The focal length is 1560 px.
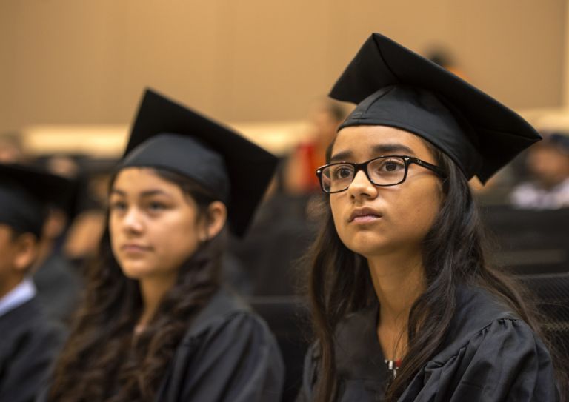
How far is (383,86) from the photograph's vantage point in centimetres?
384

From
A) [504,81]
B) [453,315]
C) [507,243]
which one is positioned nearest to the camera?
[453,315]

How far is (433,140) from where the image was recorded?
11.4 ft

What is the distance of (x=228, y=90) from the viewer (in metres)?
18.3

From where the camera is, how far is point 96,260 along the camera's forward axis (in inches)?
228

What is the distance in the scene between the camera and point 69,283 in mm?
8867

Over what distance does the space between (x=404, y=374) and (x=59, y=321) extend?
3893 mm

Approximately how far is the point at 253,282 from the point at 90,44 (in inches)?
411

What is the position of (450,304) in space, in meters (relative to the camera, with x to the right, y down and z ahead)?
(0.35, 0.22, 3.28)

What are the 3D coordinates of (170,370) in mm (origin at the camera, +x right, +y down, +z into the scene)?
(-344, 510, 4703)

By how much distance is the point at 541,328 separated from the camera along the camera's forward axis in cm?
355

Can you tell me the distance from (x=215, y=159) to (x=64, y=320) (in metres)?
2.59

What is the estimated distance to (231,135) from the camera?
5215 millimetres

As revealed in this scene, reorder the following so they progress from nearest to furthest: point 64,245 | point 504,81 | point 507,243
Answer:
point 507,243
point 64,245
point 504,81

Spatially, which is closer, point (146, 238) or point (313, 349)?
point (313, 349)

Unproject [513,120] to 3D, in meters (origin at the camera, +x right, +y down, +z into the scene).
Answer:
(0.52, -0.18, 3.56)

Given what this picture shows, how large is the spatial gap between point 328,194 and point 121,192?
1379 mm

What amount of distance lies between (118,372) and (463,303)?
193cm

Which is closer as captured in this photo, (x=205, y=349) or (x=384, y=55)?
(x=384, y=55)

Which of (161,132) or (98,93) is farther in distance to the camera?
(98,93)

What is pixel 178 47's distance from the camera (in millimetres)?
18203

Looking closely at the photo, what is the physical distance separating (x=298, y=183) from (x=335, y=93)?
762 cm

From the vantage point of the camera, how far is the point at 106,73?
60.9 feet
